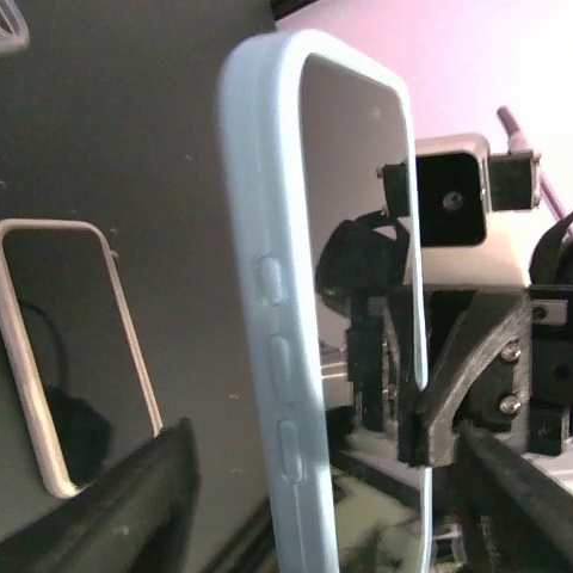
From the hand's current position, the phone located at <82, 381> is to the left.
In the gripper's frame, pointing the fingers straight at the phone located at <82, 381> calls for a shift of 5.4in left and 3.5in down.
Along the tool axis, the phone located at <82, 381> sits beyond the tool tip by 5.5in.
